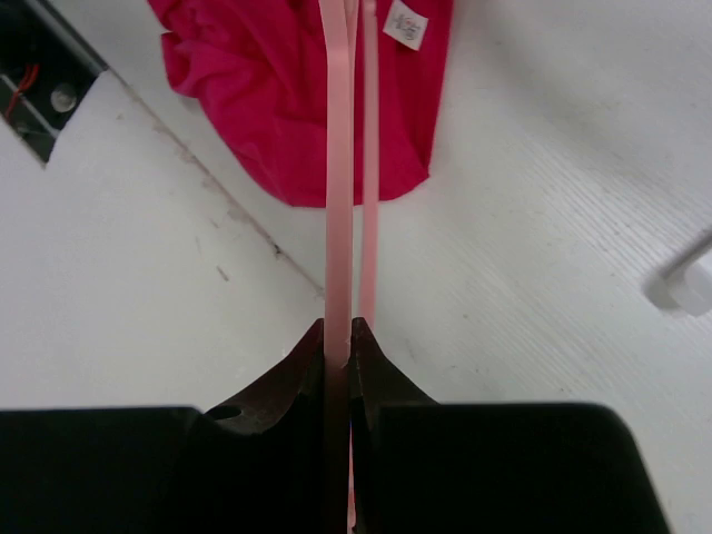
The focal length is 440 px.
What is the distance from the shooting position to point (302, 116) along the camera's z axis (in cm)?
35.2

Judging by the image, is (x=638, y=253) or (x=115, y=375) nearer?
(x=638, y=253)

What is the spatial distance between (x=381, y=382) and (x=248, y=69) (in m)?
0.320

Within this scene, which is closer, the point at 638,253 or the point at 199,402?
the point at 638,253

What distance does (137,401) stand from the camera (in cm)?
43.3

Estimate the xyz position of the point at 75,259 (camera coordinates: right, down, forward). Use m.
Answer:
(-0.292, -0.011, 0.449)

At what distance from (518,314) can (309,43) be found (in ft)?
0.872

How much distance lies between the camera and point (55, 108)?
448 millimetres

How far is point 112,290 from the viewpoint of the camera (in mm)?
437

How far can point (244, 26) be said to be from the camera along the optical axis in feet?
1.053

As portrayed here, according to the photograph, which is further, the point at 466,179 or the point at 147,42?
the point at 147,42

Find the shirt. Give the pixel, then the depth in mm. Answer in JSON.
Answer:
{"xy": [279, 100], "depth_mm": 351}

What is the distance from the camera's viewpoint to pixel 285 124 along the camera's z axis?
346mm

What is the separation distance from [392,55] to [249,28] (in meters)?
0.107

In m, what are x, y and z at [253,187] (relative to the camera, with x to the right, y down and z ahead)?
(-0.093, -0.074, 0.391)

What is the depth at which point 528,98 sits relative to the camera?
325 mm

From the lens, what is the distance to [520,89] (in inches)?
12.84

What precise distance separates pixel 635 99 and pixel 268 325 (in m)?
0.333
